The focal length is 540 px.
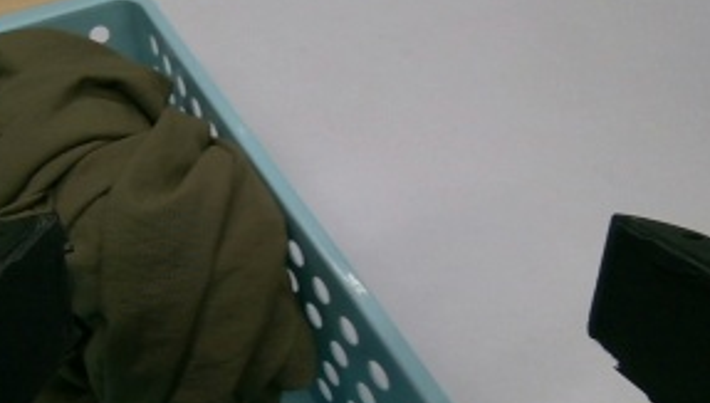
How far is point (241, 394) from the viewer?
0.138 m

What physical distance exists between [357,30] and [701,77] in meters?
0.213

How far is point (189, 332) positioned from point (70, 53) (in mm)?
99

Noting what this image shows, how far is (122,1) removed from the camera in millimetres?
218

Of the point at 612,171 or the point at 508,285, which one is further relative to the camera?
the point at 612,171

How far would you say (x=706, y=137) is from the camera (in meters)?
0.326

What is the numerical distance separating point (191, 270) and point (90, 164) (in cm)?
3.9

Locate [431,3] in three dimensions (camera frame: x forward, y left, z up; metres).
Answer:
(0.381, -0.051, 0.135)

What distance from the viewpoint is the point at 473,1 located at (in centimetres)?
38.7

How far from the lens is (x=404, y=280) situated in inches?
9.57

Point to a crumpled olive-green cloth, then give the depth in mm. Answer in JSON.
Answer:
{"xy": [137, 211], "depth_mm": 123}

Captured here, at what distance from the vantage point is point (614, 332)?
3.56 inches

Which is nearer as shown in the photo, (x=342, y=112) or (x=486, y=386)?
(x=486, y=386)

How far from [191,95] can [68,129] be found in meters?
0.071

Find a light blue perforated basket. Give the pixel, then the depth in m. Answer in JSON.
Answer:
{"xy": [359, 344], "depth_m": 0.150}

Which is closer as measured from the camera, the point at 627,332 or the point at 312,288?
the point at 627,332

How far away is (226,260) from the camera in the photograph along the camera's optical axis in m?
0.134

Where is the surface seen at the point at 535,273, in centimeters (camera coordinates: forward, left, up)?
(25.4, -8.1, -3.3)

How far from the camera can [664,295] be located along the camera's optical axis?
0.081 metres
